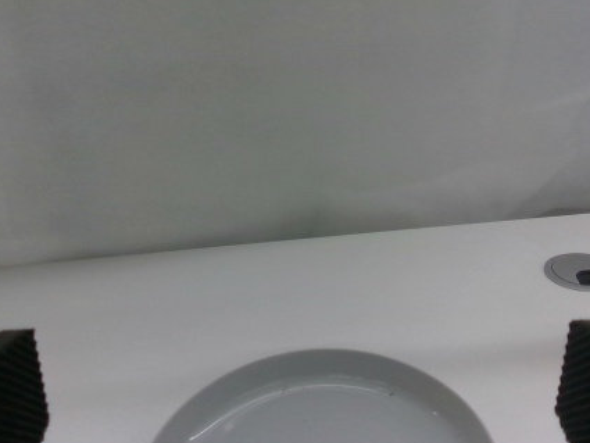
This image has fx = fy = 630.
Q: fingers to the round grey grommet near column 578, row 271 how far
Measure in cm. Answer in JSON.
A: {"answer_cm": 44.8}
